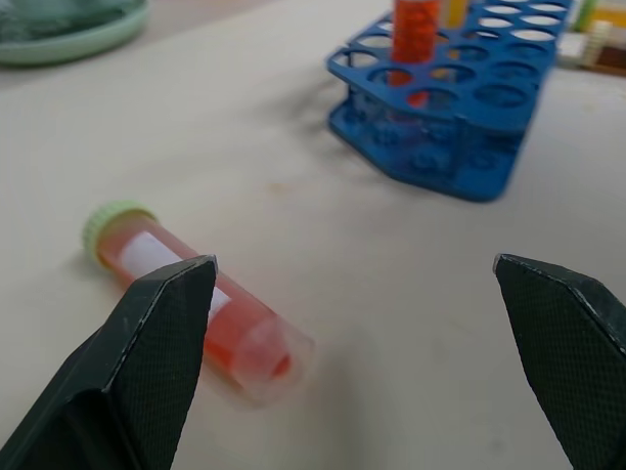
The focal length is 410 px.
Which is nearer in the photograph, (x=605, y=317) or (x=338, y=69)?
(x=605, y=317)

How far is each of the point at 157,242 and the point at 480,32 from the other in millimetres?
269

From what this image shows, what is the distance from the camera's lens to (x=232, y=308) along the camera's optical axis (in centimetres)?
14.9

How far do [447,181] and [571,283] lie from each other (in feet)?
0.517

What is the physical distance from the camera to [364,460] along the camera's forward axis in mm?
128

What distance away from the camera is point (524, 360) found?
0.089m

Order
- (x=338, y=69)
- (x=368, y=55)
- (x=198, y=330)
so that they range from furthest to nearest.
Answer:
1. (x=368, y=55)
2. (x=338, y=69)
3. (x=198, y=330)

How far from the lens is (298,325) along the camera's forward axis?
168mm

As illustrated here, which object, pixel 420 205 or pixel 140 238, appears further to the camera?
pixel 420 205

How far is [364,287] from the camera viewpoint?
0.179m

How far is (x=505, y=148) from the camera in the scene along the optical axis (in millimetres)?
243

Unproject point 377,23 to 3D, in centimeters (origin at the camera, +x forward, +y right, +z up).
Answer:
(30.7, 5.0, 16.4)

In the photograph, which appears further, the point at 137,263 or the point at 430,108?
the point at 430,108

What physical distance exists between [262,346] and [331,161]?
0.146 m

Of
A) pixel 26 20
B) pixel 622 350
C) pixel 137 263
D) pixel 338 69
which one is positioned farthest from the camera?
pixel 26 20

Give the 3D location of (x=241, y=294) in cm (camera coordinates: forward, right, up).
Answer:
(15.6, -2.7, -2.3)

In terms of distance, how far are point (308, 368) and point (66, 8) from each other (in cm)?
44.9

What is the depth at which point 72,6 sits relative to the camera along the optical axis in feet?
1.322

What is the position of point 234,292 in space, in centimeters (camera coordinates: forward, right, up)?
(15.6, -3.0, -2.2)

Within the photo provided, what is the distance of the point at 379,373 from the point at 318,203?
107mm

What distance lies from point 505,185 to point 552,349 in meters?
0.168

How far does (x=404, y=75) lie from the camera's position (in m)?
0.247

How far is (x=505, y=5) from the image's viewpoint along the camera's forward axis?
0.329 metres
